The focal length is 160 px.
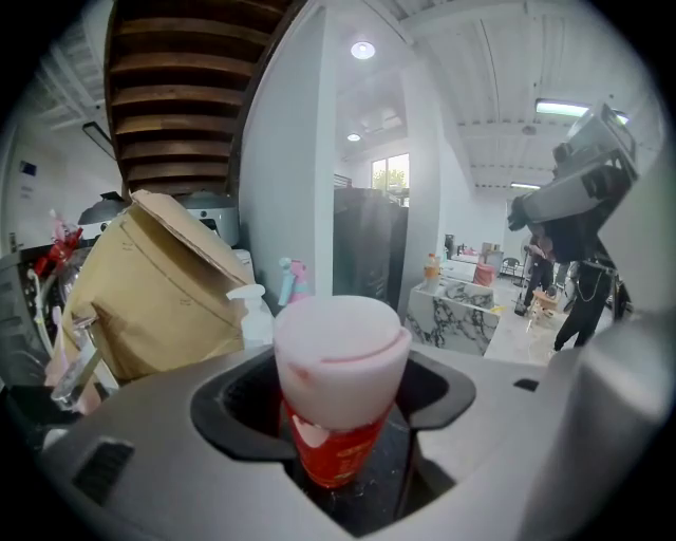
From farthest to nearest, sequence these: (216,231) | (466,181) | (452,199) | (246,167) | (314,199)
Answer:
(452,199) → (466,181) → (246,167) → (216,231) → (314,199)

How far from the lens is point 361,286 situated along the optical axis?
3.084ft

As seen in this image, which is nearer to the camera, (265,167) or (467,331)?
(467,331)

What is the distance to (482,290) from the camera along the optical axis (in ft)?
2.737

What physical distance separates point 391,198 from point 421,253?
476mm

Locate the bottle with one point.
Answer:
(340, 360)

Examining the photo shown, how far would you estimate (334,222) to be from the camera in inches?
32.95

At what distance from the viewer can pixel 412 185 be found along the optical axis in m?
1.082

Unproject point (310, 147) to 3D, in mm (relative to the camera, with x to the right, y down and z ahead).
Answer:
(-109, -500, 562)

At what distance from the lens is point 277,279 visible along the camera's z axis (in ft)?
3.401

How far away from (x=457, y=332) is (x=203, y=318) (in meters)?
0.950

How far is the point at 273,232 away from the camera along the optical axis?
98.4 centimetres

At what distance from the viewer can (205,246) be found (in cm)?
22.7

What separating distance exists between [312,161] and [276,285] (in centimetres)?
82.4

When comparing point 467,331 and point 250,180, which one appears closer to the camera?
point 467,331

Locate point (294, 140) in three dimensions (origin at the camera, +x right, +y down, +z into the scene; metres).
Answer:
(-0.210, -0.638, 0.652)

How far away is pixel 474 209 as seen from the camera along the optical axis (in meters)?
4.170

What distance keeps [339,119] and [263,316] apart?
3069 millimetres
